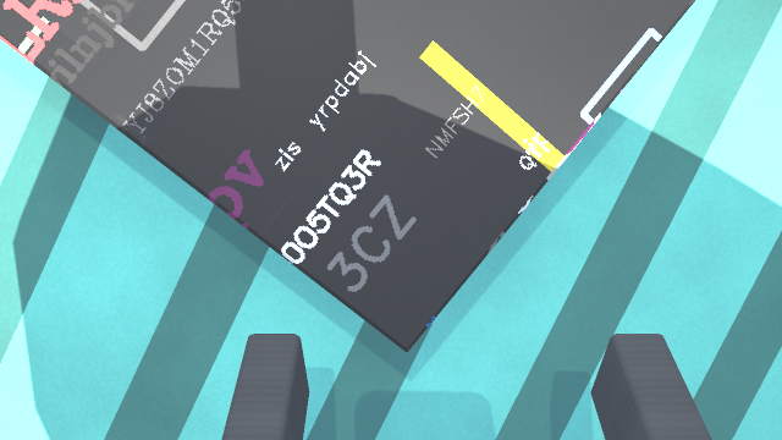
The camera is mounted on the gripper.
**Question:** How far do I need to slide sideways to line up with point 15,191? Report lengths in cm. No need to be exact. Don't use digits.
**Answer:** Ten centimetres to the left

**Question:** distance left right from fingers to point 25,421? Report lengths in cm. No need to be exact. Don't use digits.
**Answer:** Ten centimetres to the left

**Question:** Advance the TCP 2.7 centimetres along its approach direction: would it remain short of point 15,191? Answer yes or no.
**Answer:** Yes

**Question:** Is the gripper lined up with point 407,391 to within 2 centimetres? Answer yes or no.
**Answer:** No

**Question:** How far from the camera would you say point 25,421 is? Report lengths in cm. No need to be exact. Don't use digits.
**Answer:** Thirteen centimetres

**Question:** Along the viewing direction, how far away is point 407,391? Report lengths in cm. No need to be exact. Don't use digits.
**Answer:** Fourteen centimetres

